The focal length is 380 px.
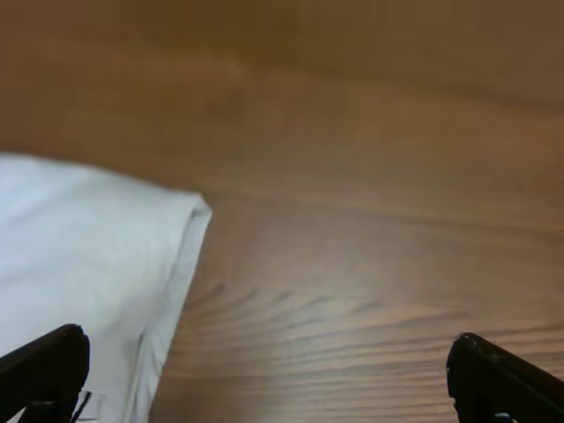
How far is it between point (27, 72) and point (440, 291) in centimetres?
47.3

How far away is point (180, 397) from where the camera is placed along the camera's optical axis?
309 mm

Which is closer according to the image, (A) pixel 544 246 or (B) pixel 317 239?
(B) pixel 317 239

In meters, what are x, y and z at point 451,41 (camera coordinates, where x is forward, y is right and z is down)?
(0.471, 0.208, -0.208)

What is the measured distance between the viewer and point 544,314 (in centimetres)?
37.2

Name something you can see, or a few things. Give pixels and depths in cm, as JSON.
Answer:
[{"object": "shorts", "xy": [34, 246], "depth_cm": 29.1}]

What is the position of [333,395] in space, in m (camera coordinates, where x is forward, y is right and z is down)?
(0.324, 0.043, 0.157)

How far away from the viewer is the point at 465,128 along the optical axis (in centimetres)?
43.2

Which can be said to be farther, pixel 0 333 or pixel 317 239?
pixel 317 239

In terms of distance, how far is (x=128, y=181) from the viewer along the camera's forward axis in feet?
1.052

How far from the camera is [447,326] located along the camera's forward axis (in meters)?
0.356

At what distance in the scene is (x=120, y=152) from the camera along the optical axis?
0.373m

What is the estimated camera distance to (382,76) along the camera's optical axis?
0.441 m

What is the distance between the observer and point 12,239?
29.1cm

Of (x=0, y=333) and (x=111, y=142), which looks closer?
(x=0, y=333)

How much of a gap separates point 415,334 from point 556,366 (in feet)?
0.449

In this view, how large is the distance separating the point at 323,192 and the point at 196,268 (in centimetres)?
14.4

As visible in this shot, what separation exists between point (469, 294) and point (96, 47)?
463 millimetres
